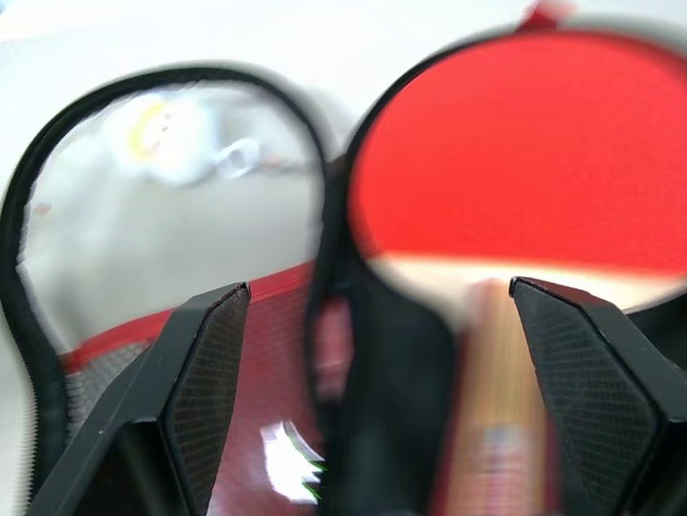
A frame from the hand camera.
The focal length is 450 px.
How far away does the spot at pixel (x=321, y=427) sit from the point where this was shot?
approximately 0.164 meters
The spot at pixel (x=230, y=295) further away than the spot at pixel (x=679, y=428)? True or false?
true
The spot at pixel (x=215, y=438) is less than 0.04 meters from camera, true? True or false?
false
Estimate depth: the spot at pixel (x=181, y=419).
approximately 0.064 meters
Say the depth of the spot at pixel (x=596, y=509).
approximately 0.072 meters
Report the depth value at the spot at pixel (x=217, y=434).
approximately 0.078 meters
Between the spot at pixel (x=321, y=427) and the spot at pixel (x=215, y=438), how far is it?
approximately 0.093 meters
